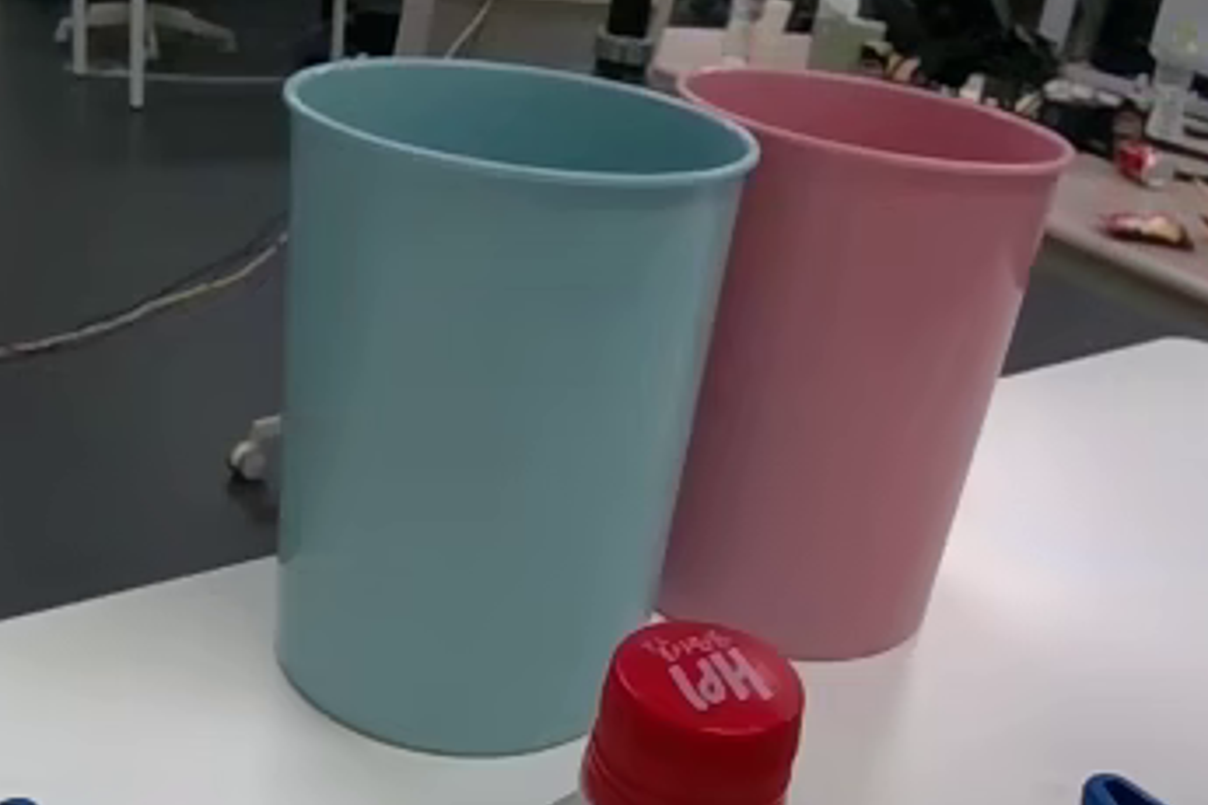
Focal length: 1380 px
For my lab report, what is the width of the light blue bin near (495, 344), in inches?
Around 5.7in across.

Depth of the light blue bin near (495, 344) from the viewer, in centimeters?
Approximately 43.3cm.

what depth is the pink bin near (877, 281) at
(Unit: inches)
The pink bin near (877, 281) sits about 20.3in away.

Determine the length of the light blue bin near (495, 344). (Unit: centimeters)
26.8cm.

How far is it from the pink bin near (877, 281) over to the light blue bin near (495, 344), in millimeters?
Around 165mm.

